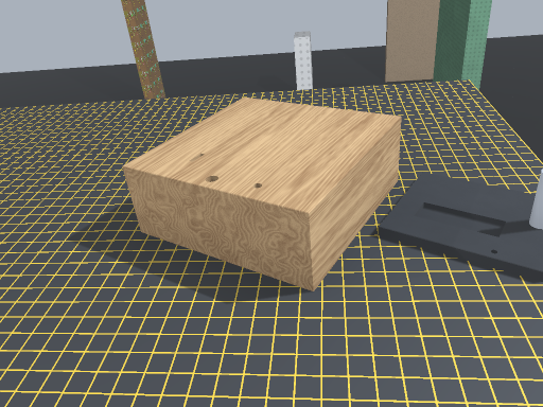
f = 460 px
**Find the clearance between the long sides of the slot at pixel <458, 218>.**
2.5cm

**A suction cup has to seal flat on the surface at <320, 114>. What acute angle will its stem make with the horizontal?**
90 degrees

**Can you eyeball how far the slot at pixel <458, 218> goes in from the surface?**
0.5cm

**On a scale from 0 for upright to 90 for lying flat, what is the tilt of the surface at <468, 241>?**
90 degrees

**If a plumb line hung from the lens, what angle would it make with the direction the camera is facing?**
59 degrees

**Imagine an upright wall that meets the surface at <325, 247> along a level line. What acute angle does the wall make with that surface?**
0 degrees

